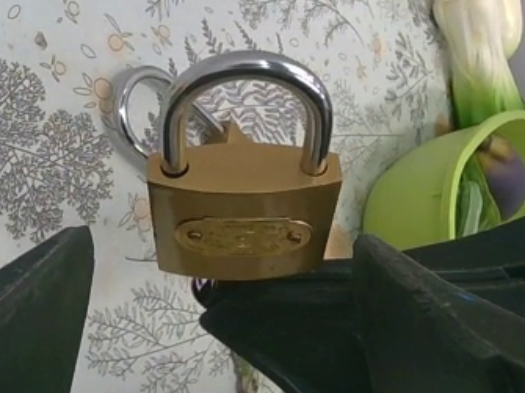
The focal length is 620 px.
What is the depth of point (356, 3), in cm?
48.2
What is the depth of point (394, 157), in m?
0.528
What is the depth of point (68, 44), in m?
0.267
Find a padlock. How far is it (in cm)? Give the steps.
Position in the image: (243, 207)
Edge pixels: (148, 165), (339, 165)
Span in pixels = 339 − 148 = 191 px
True span ≈ 4.3 cm
Depth = focal length × true span ÷ span in pixels = 620 × 4.3 ÷ 191 = 14.0 cm
